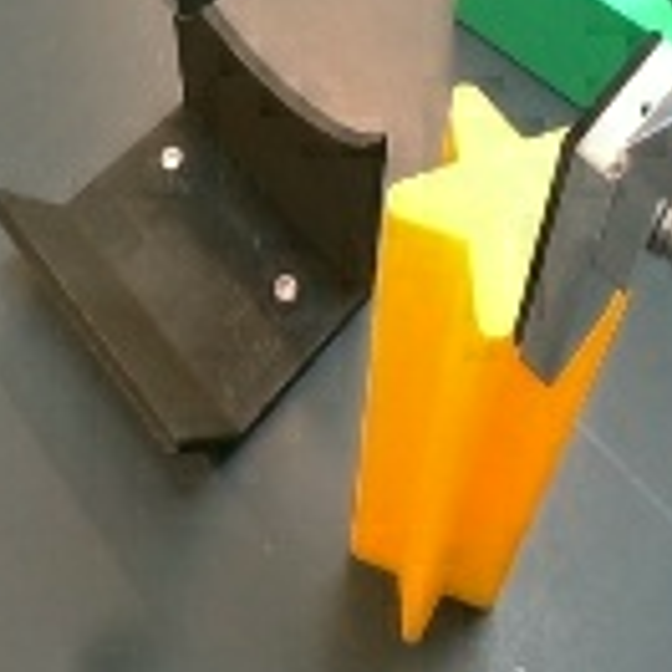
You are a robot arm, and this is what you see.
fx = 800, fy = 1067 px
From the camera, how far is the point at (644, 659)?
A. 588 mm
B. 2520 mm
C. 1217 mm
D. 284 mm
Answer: D.
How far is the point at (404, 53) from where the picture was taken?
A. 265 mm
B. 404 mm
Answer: B.
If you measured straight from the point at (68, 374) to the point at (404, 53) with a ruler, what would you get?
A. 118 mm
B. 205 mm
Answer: B.
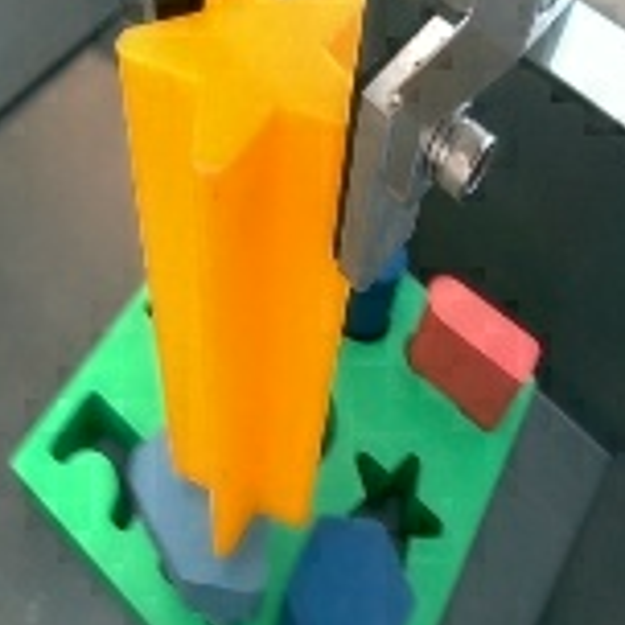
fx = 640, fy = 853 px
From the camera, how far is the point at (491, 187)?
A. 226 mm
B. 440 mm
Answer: B.
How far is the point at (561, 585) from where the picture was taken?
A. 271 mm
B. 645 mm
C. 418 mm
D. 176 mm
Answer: C.
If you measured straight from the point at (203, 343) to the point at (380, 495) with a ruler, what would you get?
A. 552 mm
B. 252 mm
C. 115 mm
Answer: B.
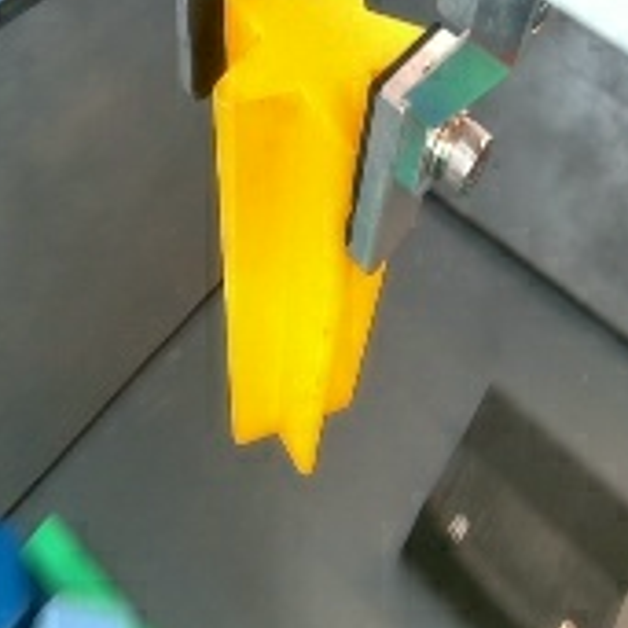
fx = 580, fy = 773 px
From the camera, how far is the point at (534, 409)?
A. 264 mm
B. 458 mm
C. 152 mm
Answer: B.
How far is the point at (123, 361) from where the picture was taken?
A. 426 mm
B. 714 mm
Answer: A.
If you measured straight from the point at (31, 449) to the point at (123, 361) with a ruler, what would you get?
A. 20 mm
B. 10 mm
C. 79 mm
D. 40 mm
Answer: C.
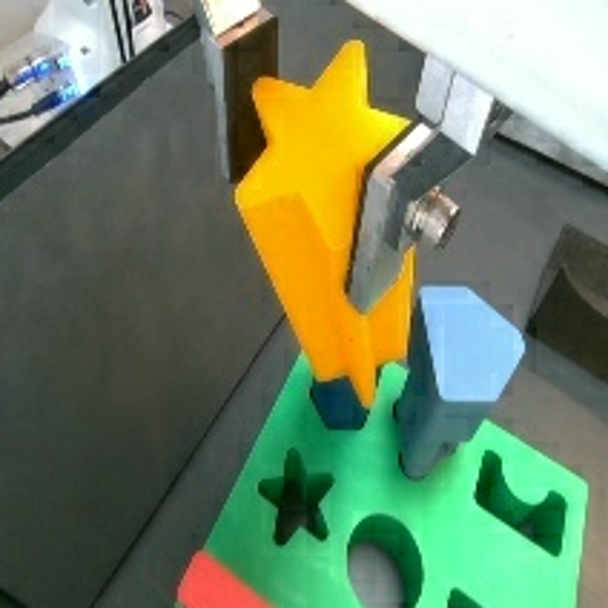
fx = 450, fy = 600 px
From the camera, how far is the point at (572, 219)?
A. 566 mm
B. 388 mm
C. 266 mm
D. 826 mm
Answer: A.
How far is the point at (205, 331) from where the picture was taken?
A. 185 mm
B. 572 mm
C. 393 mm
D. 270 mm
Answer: C.
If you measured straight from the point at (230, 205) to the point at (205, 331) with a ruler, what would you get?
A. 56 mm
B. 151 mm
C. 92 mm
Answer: C.
